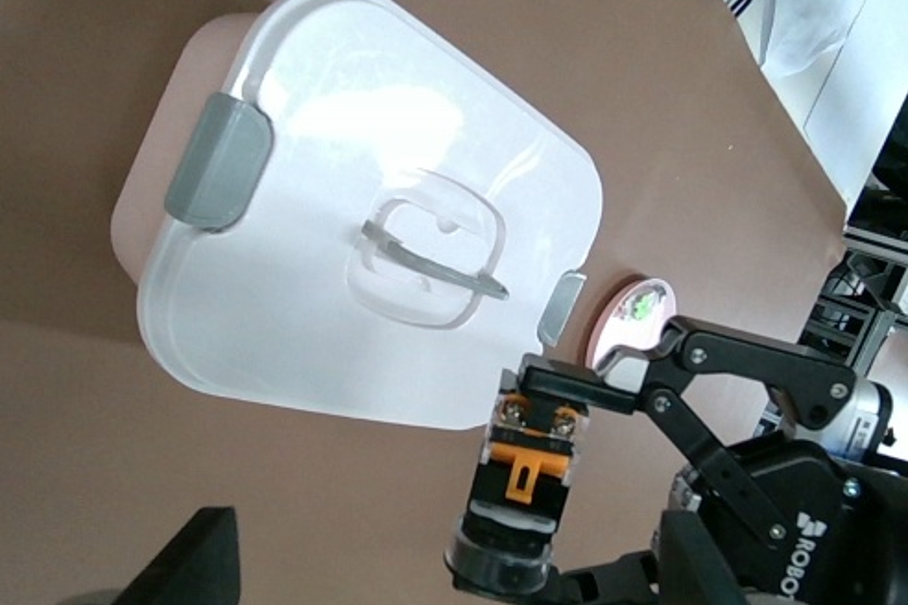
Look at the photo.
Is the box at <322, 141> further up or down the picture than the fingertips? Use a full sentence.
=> The box at <322, 141> is further up in the picture.
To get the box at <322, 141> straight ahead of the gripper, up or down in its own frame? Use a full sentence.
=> To aim directly at the box at <322, 141>, the end effector must shift, in its own frame, up.
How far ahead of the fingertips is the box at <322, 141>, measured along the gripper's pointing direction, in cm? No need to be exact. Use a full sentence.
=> The approach-axis offset between the TCP and the box at <322, 141> is 23 cm.
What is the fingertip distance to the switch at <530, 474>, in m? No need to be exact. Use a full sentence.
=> The distance separating the switch at <530, 474> from the fingertips is 0.08 m.
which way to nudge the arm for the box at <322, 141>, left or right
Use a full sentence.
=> With respect to the fingers, the box at <322, 141> is located on the left.
